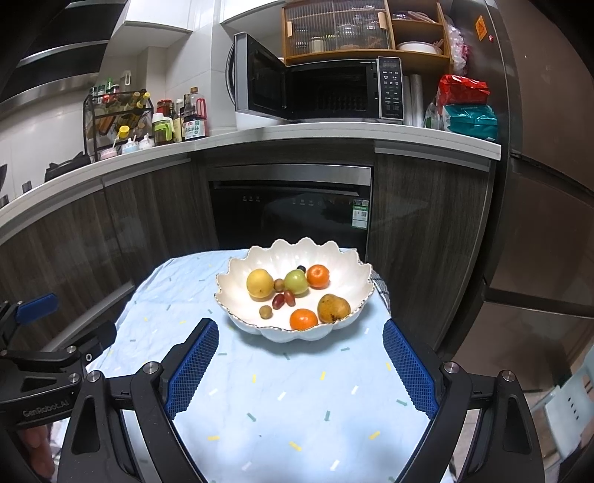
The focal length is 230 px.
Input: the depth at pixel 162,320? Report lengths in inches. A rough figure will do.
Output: 15 inches.
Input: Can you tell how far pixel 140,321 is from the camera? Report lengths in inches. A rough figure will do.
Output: 15 inches.
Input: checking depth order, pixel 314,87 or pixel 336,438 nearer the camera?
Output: Pixel 336,438.
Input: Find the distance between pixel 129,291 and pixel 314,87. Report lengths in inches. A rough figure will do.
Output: 38 inches.
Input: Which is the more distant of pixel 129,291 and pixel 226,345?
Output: Pixel 129,291.
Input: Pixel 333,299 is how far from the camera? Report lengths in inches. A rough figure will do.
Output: 14 inches.
